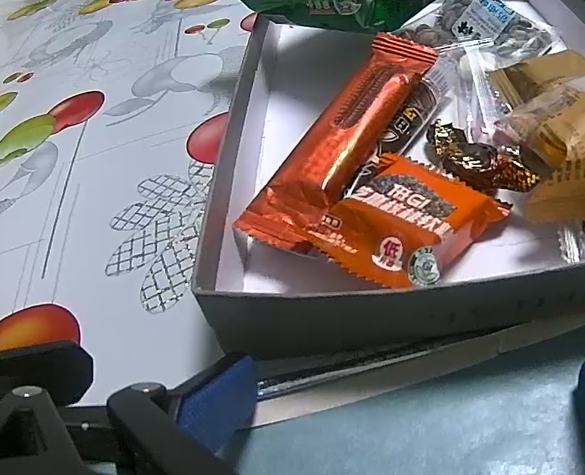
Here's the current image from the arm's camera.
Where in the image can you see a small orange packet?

<413, 225>

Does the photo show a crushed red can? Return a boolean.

false

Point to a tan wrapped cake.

<584, 138>

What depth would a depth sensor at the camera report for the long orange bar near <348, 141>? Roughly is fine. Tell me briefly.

Close to 8 inches.

